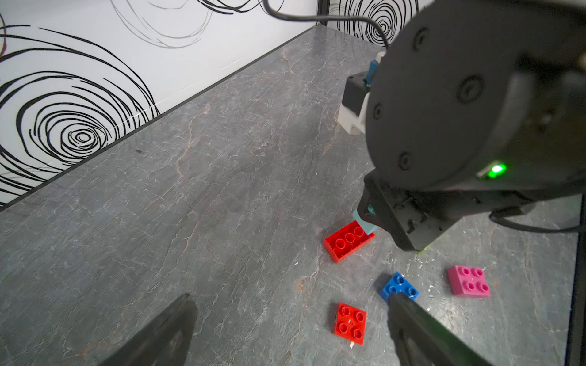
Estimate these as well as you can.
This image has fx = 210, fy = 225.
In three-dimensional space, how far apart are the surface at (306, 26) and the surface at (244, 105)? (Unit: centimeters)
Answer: Somewhere around 43 cm.
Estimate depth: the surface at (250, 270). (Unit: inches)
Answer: The surface at (250, 270) sits about 11 in away.
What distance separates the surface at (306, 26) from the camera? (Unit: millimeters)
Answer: Its depth is about 697 mm.
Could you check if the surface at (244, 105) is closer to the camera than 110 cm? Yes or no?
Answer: yes
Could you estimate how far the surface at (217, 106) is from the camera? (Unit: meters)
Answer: 0.47 m.
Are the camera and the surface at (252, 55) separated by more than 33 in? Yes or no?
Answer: no
